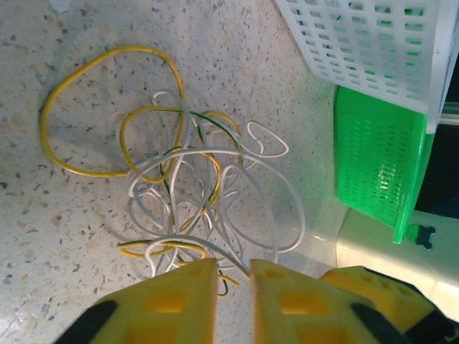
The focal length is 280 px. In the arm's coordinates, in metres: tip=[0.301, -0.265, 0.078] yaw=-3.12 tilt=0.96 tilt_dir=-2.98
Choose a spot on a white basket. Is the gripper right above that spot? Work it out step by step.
White basket: at (389, 50)
Where the gripper would land: (117, 216)
Error right in the image ≈ 0.132 m
Error up in the image ≈ 0.074 m
Image right, in the arm's axes = (cos(yaw), sin(yaw)) = (cos(-3.12), sin(-3.12)) = (-1.000, -0.022)
Image up, in the arm's axes = (-sin(yaw), cos(yaw)) = (0.022, -1.000)
Move = error right · image right + error up · image up = 0.132 · (-1.000, -0.022) + 0.074 · (0.022, -1.000) = (-0.130, -0.077) m
Target = tip + move = (0.301, -0.265) + (-0.130, -0.077) = (0.171, -0.342) m
Distance to move = √((-0.130)² + (-0.077)²) = 0.151 m
Lined up (within 0.02 m)? 0.151 ≥ 0.02, so no
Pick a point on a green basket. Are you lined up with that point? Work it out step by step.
Green basket: at (383, 146)
Where the gripper would land: (117, 216)
Error right in the image ≈ 0.271 m
Error up in the image ≈ -0.016 m, ignoring height (the point only appears above the landing spot because of the viewpoint)
Image right, in the arm's axes = (cos(yaw), sin(yaw)) = (cos(-3.12), sin(-3.12)) = (-1.000, -0.022)
Image up, in the arm's axes = (-sin(yaw), cos(yaw)) = (0.022, -1.000)
Move = error right · image right + error up · image up = 0.271 · (-1.000, -0.022) + (-0.016) · (0.022, -1.000) = (-0.271, 0.010) m
Target = tip + move = (0.301, -0.265) + (-0.271, 0.010) = (0.030, -0.255) m
Distance to move = √((-0.271)² + 0.010²) = 0.271 m
Lined up (within 0.02 m)? 0.271 ≥ 0.02, so no
